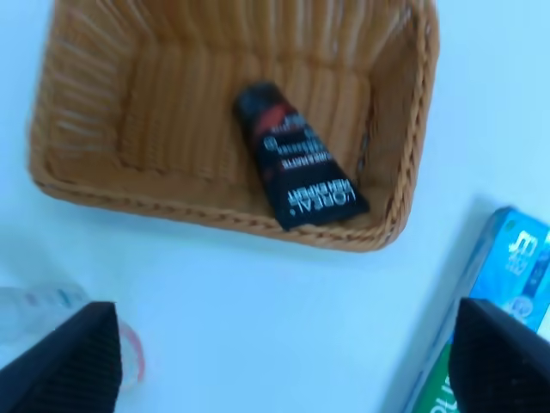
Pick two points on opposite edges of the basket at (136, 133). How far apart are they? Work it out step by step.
Real size ≈ 27.2 cm
Edges: (43, 67), (425, 132)
Size in the image = √((425 - 43)² + (132 - 67)²) = 387 px
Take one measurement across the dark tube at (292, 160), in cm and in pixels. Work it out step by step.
Real size ≈ 5.6 cm
Edges: (263, 183), (320, 140)
Size in the image = √((320 - 263)² + (183 - 140)²) = 71 px
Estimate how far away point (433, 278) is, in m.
0.431
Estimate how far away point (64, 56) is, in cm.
38.4
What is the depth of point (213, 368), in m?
0.451
